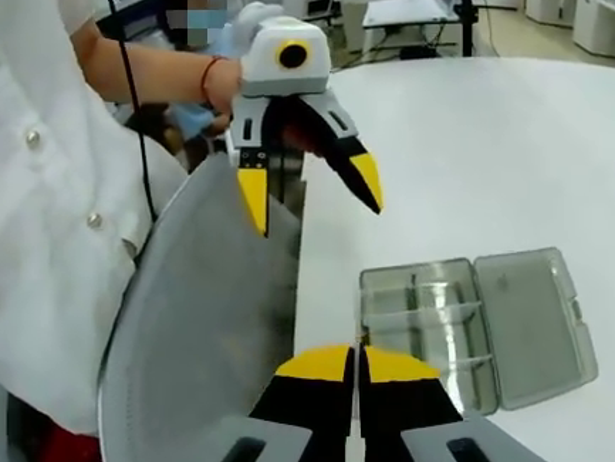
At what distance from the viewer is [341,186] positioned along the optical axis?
44.3cm

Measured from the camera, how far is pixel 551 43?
6.714 ft

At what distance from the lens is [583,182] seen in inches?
12.46

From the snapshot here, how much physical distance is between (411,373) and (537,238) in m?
0.335

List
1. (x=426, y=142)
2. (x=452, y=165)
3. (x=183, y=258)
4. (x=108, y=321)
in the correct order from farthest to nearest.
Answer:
(x=426, y=142), (x=452, y=165), (x=183, y=258), (x=108, y=321)

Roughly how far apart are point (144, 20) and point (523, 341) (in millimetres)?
2687

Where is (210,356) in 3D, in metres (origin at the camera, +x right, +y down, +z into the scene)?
(-0.105, 0.130, 0.287)

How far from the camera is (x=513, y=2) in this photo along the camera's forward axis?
276.2cm

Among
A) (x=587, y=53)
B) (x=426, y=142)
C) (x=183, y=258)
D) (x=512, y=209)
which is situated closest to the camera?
(x=183, y=258)

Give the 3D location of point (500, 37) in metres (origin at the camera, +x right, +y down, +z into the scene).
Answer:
(2.025, -2.119, 2.266)

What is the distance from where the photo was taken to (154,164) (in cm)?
29.1

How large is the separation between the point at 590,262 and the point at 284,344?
40.6 centimetres

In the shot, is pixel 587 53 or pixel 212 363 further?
pixel 587 53

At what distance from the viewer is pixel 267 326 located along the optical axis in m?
0.353

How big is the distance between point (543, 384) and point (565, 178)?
0.325 metres

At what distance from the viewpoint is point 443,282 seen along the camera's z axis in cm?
30.4

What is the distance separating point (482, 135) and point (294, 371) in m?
0.499

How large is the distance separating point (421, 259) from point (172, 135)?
192.0 centimetres

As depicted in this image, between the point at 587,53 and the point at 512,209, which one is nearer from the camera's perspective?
the point at 512,209

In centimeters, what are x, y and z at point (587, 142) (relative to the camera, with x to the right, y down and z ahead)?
(50.5, -15.8, 35.4)

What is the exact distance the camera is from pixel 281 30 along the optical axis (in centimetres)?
19.4

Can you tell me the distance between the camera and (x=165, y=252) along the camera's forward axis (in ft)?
0.902

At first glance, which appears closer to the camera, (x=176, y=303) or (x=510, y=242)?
(x=176, y=303)
